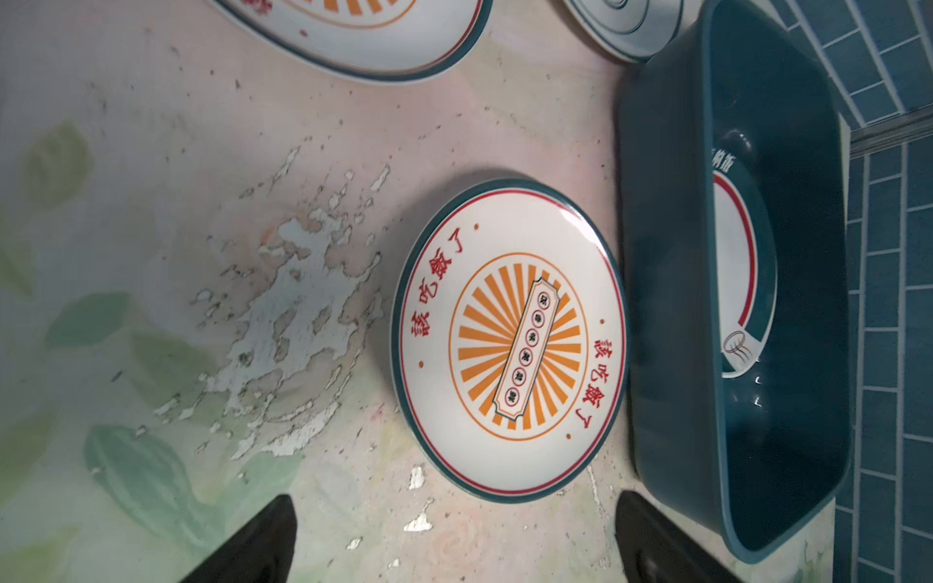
Query: The glossy teal plastic bin seen at (x=743, y=450) gets reached by a sideways scan starting at the image centre if the scan goes which way, right or left?
A. right
B. left
Result: A
Query: To centre the glossy teal plastic bin seen at (x=743, y=450) by extending the frame, which side should I extend, right or left?
A. left
B. right
Result: B
